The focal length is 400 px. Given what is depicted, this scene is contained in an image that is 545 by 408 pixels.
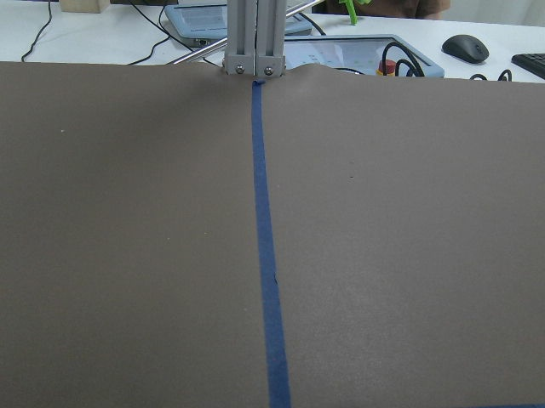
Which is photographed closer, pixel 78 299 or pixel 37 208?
pixel 78 299

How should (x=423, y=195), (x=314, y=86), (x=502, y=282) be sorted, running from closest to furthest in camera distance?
(x=502, y=282) → (x=423, y=195) → (x=314, y=86)

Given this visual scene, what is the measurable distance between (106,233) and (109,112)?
6.63 inches

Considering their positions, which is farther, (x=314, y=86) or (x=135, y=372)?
(x=314, y=86)

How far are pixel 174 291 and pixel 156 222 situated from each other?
2.38 inches

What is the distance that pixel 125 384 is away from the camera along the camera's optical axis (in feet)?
0.60

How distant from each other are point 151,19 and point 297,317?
0.94 metres

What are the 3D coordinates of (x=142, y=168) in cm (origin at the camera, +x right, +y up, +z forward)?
(-10.2, 2.9, 31.1)

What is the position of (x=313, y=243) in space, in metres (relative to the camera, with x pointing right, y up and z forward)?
(0.027, -0.025, 0.260)

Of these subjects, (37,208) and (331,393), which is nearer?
(331,393)

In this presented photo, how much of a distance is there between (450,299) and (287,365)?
10.7 centimetres

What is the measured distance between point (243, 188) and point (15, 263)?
0.503 feet

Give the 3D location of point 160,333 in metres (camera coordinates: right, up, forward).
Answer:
(-0.058, -0.066, 0.203)

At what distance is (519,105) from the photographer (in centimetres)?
44.2

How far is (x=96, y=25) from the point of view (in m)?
0.90

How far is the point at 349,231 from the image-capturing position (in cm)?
27.1

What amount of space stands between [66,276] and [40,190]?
0.299 feet

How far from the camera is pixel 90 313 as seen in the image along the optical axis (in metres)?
0.21

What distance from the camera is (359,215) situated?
11.17 inches

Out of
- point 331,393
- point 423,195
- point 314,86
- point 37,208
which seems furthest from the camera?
point 314,86

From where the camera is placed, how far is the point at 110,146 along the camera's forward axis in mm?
333

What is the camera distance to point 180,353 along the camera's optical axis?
0.20 meters

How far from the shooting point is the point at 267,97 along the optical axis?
0.42m
